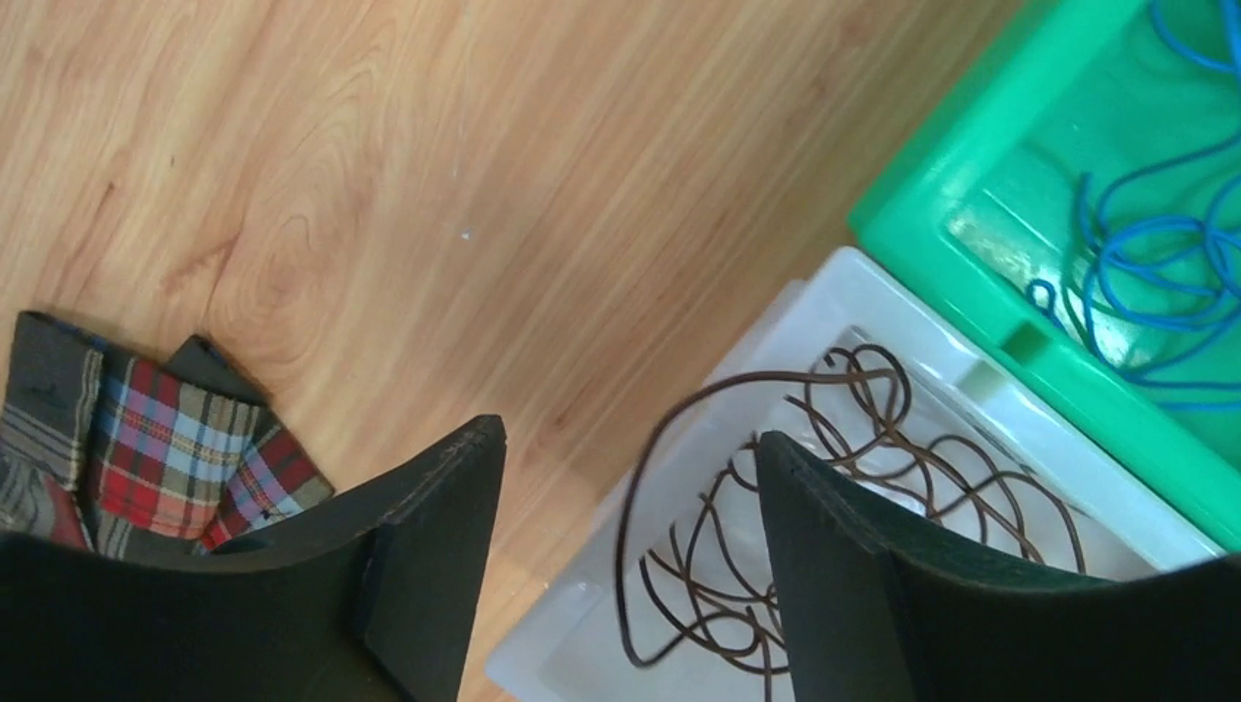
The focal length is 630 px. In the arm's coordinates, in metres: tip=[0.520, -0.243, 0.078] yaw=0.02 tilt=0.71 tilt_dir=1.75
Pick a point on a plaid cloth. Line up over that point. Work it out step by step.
Plaid cloth: pixel (161, 446)
Spot straight below the gripper: (653, 386)
Gap right in the picture ≈ -0.166 m
Gap up in the picture ≈ -0.025 m
Picture right, in the arm's axes = (cos(yaw), sin(yaw)) = (cos(0.02), sin(0.02)) = (1.000, 0.020)
Picture up, in the arm's axes = (-sin(yaw), cos(yaw)) = (-0.020, 1.000)
Move = gap right · picture right + gap up · picture up = -0.166 · (1.000, 0.020) + (-0.025) · (-0.020, 1.000) = (-0.166, -0.028) m
New position = tip + move = (0.520, -0.243) + (-0.166, -0.028) = (0.354, -0.271) m
Distance to move = √((-0.166)² + (-0.028)²) = 0.168 m
Lined up already (within 0.02 m)? 0.168 ≥ 0.02, so no
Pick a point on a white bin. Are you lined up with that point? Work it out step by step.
White bin: pixel (564, 658)
Spot straight below the gripper: (653, 386)
Gap right in the picture ≈ -0.012 m
Gap up in the picture ≈ -0.049 m
Picture right, in the arm's axes = (cos(yaw), sin(yaw)) = (cos(0.02), sin(0.02)) = (1.000, 0.020)
Picture up, in the arm's axes = (-sin(yaw), cos(yaw)) = (-0.020, 1.000)
Move = gap right · picture right + gap up · picture up = -0.012 · (1.000, 0.020) + (-0.049) · (-0.020, 1.000) = (-0.011, -0.049) m
New position = tip + move = (0.520, -0.243) + (-0.011, -0.049) = (0.509, -0.292) m
Distance to move = √((-0.011)² + (-0.049)²) = 0.050 m
Lined up (within 0.02 m)? 0.050 ≥ 0.02, so no
